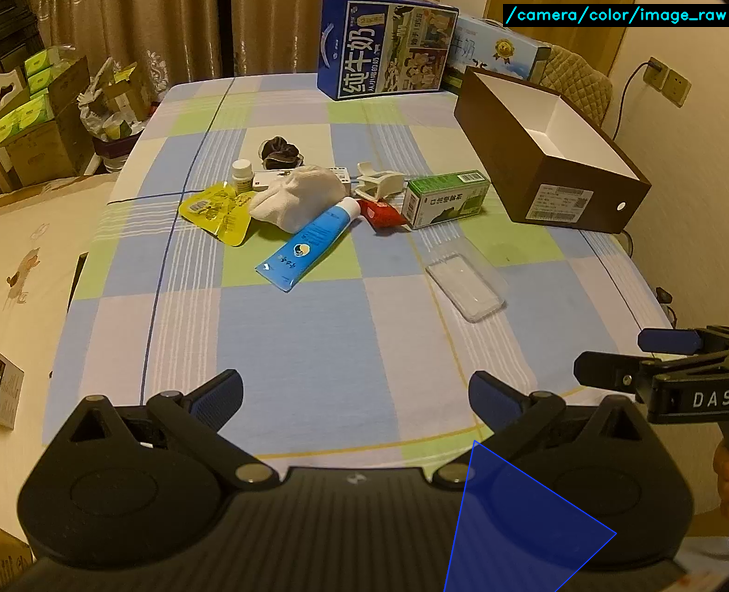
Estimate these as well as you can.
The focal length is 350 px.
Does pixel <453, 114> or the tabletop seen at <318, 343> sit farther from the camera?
Pixel <453, 114>.

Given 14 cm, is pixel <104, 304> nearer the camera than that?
No.

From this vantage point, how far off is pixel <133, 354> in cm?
27.6 cm.

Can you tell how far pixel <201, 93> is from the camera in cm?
60.8 cm.

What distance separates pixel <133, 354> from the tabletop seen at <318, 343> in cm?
18.3 cm.

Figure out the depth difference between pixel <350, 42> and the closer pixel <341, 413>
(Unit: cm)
24.2 cm.

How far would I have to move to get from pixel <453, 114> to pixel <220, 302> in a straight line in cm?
60.8 cm.

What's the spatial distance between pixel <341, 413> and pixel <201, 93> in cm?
72.2 cm.

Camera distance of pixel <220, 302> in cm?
32.6 cm.

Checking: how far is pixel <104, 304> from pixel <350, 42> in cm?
58.7 cm.

